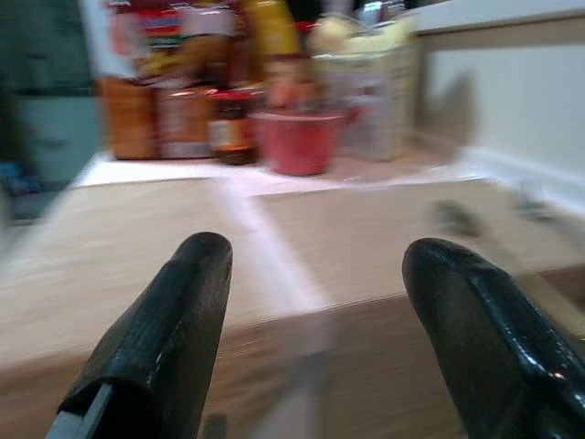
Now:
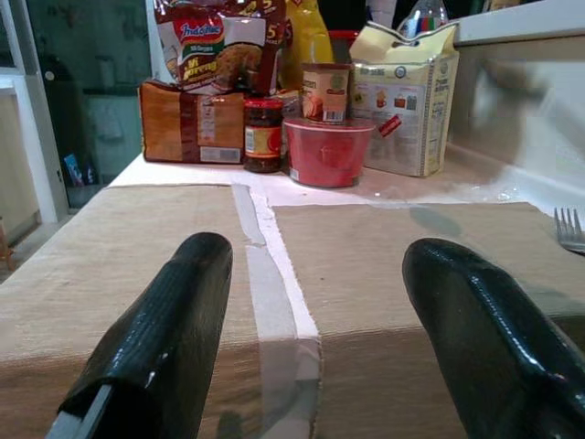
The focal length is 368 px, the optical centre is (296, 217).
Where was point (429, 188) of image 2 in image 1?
[396, 171]
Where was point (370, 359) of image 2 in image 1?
[373, 328]
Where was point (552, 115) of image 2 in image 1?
[503, 98]
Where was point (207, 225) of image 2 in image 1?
[192, 218]
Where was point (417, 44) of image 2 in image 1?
[378, 33]
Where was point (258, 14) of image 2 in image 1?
[224, 5]
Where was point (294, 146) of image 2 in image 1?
[267, 137]
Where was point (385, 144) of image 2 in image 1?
[353, 130]
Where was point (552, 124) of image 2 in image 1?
[505, 106]
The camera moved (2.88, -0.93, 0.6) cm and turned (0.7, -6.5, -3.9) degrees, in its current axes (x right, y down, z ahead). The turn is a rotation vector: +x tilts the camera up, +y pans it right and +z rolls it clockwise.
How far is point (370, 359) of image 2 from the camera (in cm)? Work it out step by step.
Match in image 1: (373, 328)
Lens distortion: small
With the camera's turn undone = (373, 328) rotated by (-0.7, 6.5, 3.9) degrees = (410, 343)
Shift in x = 410 - 370 = 40 px
Pixels from centre = 410 - 296 = 114 px
Depth = (focal length * move right - pixels from centre * move ahead) / shift = (368 * 2.88 - 114 * 0.6) / 40 = (1059.84 - 68.4) / 40 = 991.44 / 40 = 24.8 cm
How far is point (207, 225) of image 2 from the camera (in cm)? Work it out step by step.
Match in image 1: (192, 218)
Lens distortion: small
With the camera's turn undone = (192, 218) rotated by (-0.7, 6.5, 3.9) degrees = (236, 217)
Shift in x = 236 - 207 = 29 px
Pixels from centre = 236 - 296 = -60 px
Depth = (focal length * move right - pixels from centre * move ahead) / shift = (368 * 2.88 - (-60) * 0.6) / 29 = (1059.84 - (-36)) / 29 = 1095.84 / 29 = 37.8 cm
